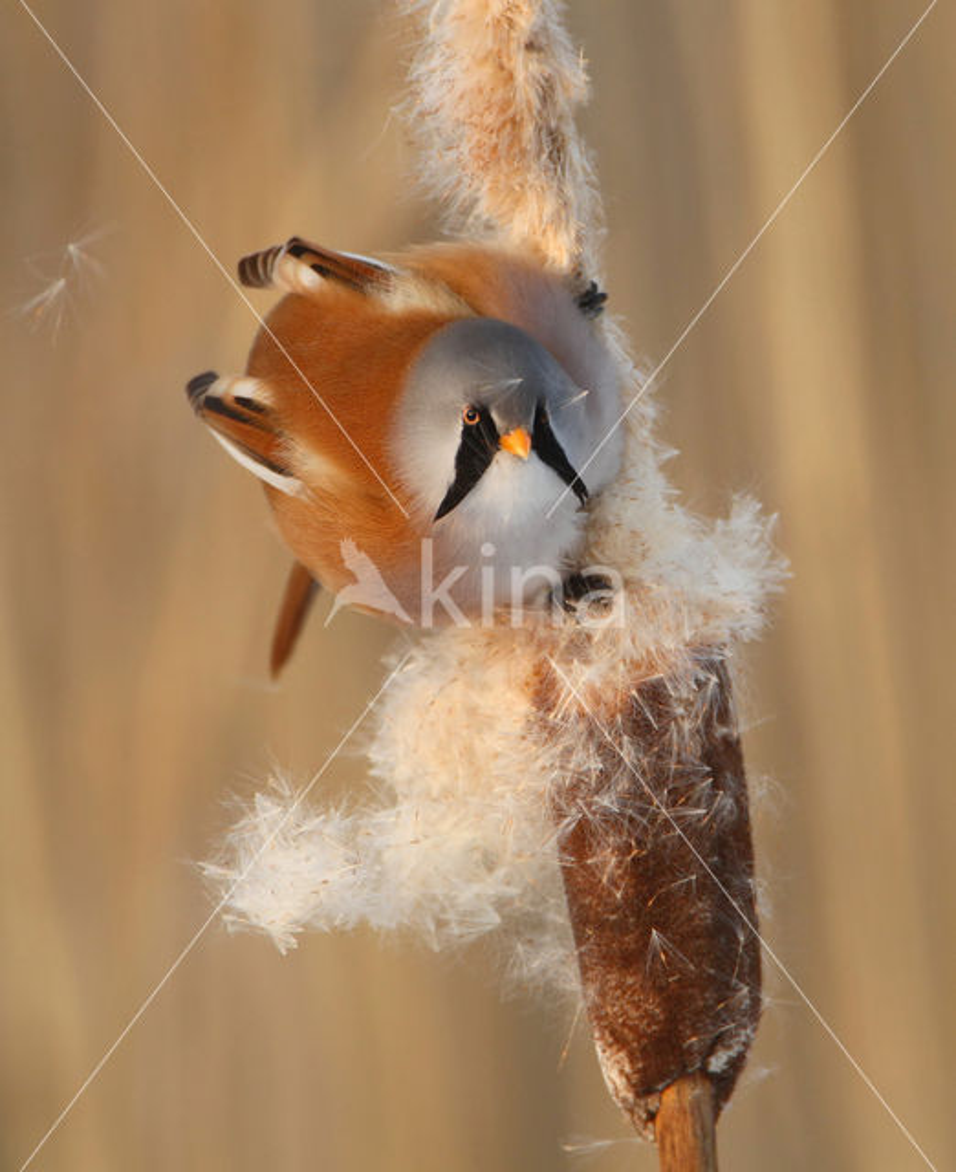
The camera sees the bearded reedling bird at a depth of 22.7 cm.
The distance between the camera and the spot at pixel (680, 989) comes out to 23.5 cm.
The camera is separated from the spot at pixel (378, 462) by 23.4 cm.
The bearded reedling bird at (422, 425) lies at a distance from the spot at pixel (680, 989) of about 9.0 cm.
